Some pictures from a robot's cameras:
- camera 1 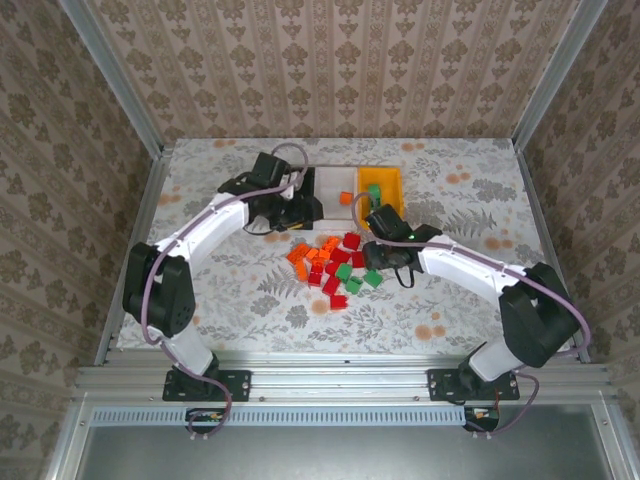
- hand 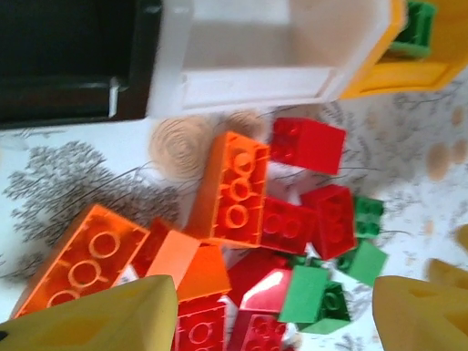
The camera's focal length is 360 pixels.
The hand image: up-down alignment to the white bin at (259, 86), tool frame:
Up 0.02 m
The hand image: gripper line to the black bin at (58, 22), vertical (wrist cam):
Up 0.06 m
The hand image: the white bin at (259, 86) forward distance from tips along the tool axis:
0.12 m
